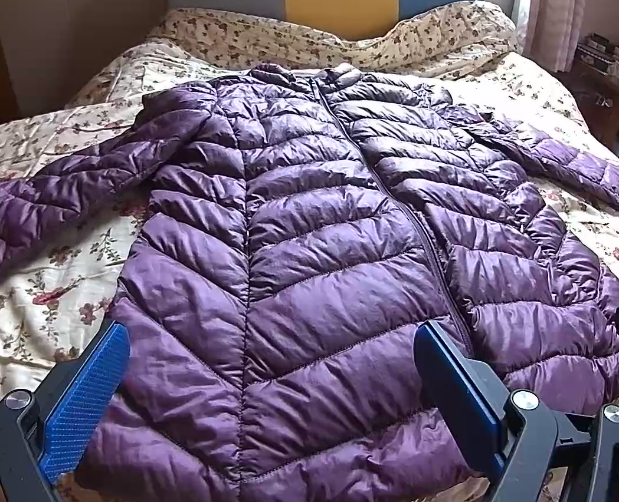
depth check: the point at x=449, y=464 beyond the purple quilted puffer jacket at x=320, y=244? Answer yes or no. no
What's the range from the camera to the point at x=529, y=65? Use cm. about 93.2 cm
